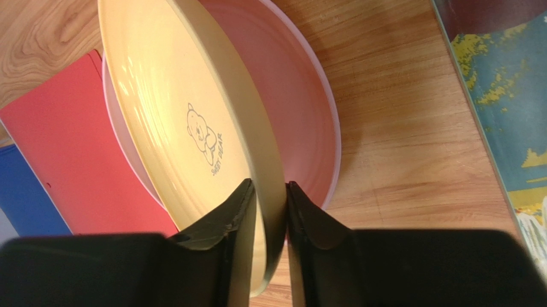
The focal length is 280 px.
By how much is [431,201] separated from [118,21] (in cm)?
22.5

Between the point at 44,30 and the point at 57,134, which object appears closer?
the point at 44,30

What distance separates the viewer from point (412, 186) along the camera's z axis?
0.548ft

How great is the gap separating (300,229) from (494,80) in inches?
4.00

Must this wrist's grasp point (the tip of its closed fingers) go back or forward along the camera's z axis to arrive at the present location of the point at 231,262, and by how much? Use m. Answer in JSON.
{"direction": "back", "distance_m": 0.068}

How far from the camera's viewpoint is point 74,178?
1.164 ft

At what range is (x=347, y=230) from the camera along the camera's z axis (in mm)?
82

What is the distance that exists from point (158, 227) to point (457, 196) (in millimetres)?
292

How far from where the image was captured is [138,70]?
19.0 centimetres

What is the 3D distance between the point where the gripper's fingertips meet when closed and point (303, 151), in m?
0.037

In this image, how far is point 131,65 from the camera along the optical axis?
0.623ft

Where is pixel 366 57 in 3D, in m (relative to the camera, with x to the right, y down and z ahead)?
(0.053, -0.052, 0.151)

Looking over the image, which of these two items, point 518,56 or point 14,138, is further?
point 14,138

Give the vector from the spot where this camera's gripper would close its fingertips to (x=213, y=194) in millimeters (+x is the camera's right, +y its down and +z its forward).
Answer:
(-40, 13, 47)

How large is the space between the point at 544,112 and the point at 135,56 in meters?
0.220

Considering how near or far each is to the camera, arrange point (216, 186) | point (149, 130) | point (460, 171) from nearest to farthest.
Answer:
point (460, 171)
point (216, 186)
point (149, 130)

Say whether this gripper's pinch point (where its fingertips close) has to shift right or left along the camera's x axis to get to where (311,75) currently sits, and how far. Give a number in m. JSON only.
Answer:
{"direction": "right", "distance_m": 0.025}

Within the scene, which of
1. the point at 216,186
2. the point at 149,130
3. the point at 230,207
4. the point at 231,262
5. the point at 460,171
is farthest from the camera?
the point at 149,130

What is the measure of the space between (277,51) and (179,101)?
0.072m

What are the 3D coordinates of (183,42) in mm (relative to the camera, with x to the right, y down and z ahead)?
(-47, -61, 151)

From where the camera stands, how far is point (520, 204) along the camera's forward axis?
0.125 meters

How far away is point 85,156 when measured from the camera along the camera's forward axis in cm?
32.5

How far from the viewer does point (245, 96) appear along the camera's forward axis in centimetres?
10.4

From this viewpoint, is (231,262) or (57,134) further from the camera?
(57,134)

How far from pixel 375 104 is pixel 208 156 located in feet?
0.355

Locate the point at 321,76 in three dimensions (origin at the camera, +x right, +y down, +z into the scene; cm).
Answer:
(3.0, -4.5, 16.3)

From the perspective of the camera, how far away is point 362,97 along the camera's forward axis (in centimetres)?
16.0
